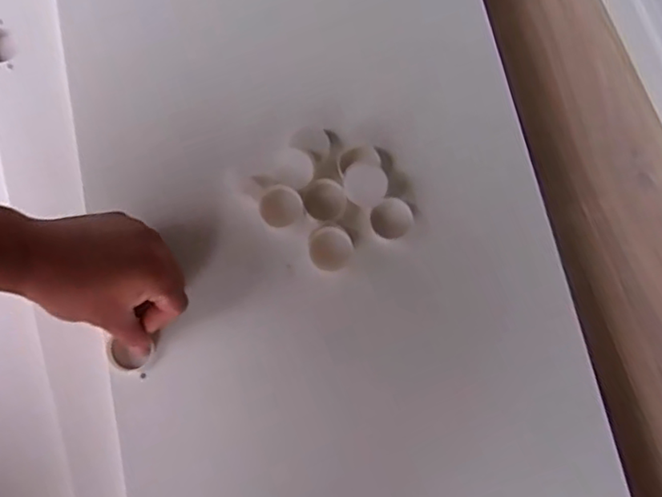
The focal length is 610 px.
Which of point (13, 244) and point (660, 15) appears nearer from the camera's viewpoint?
point (13, 244)

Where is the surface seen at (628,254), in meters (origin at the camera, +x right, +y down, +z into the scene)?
(0.296, 0.006, 0.610)

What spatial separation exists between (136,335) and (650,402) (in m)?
0.471

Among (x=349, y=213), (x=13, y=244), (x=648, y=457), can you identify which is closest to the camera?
(x=13, y=244)

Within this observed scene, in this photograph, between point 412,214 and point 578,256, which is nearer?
point 412,214

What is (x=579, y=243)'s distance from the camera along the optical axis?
60.4cm

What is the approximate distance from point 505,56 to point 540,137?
0.093 meters

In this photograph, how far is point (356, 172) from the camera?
51.8 centimetres

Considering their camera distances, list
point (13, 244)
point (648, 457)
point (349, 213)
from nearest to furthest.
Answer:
point (13, 244) < point (349, 213) < point (648, 457)

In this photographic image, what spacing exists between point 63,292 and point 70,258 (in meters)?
0.026

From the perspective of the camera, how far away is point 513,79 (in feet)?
2.094

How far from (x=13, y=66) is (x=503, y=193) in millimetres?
486

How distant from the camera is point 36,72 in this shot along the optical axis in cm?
60.1

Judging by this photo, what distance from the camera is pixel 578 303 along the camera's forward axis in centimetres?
60.0

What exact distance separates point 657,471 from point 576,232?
0.234 m

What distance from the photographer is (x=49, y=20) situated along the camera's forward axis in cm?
58.9

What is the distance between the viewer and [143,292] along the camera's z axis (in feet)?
1.458

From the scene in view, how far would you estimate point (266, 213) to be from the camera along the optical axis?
0.505m

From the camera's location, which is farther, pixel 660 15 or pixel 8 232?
pixel 660 15

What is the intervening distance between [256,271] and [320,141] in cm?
12.6

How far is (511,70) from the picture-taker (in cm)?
63.8

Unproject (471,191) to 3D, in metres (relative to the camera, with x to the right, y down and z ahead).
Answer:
(0.140, -0.057, 0.612)

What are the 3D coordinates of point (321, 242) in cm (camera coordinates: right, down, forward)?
(-0.8, -0.5, 50.4)
